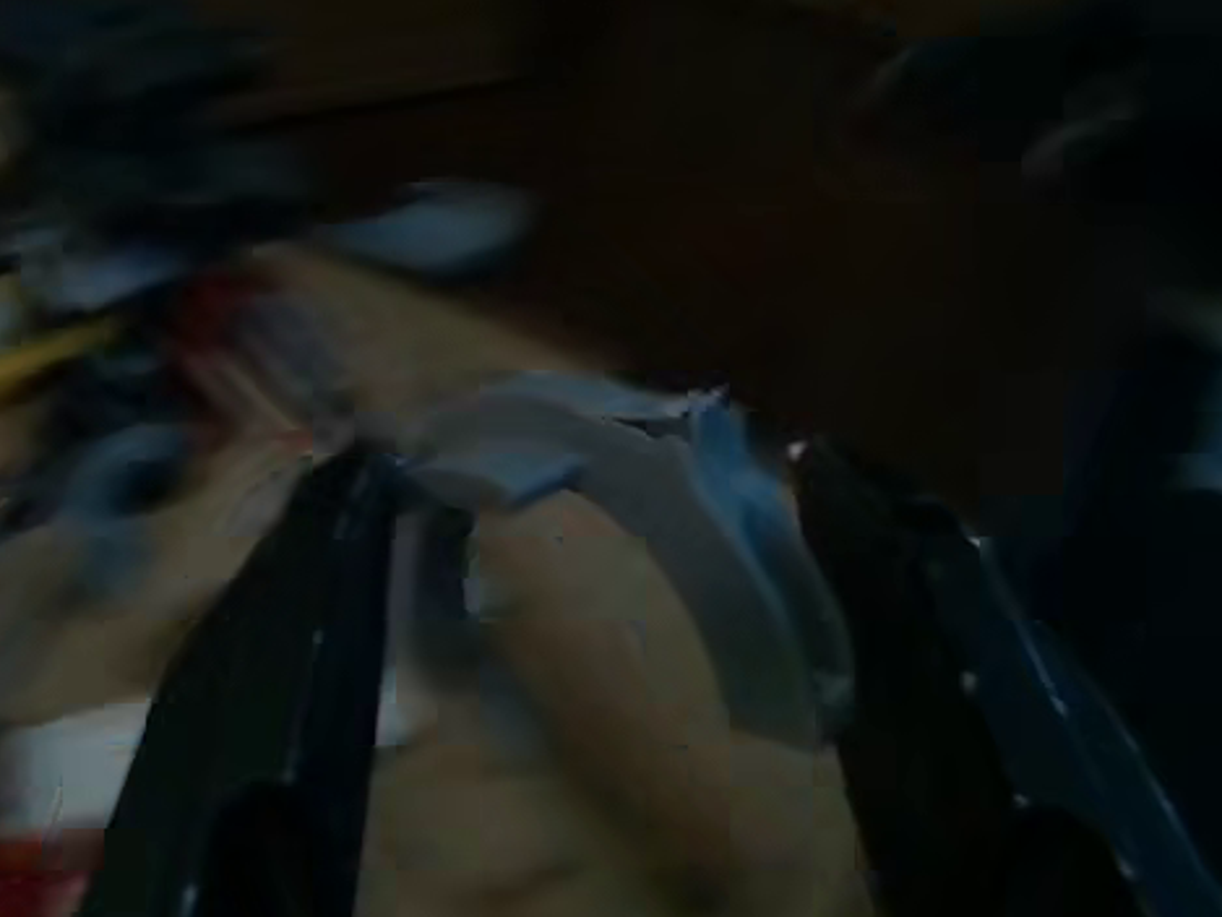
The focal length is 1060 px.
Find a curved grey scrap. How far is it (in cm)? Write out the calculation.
Pixel: (668, 465)
Edges: (494, 385), (850, 653)
Size in the image = sqrt((850 - 494)**2 + (653 - 385)**2) = 446 px
Actual size ~ 4.0 cm
Distance = focal length * actual size / size in the image = 1060 * 4.0 / 446 = 9.5 cm
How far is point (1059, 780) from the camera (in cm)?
6.5
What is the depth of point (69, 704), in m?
0.217
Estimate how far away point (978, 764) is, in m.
0.069
